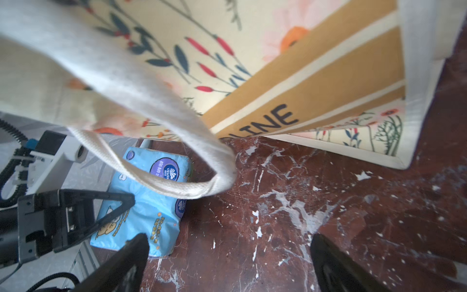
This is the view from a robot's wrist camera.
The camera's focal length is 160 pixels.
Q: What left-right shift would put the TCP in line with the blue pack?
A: 10.5 centimetres to the left.
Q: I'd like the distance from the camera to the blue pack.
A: Approximately 23.4 centimetres.
